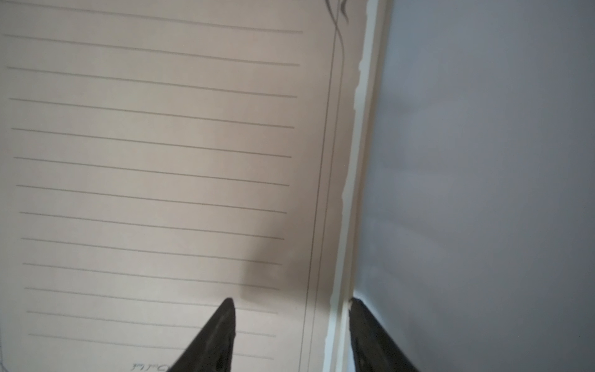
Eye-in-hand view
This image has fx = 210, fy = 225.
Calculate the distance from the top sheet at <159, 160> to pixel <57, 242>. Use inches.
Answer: roughly 2.5 in
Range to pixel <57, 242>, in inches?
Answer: roughly 3.7 in
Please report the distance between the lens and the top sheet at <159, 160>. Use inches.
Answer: roughly 3.6 in
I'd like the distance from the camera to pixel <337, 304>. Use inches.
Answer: roughly 4.0 in
